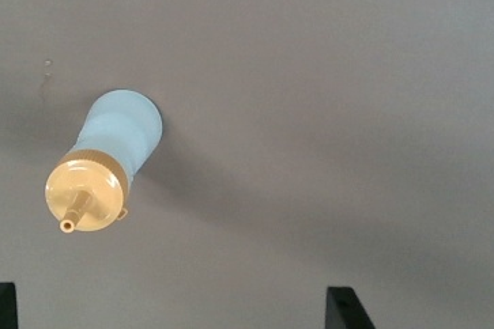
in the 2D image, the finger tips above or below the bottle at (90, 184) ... below
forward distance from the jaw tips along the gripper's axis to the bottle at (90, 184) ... 0.182 m
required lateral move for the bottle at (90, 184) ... left
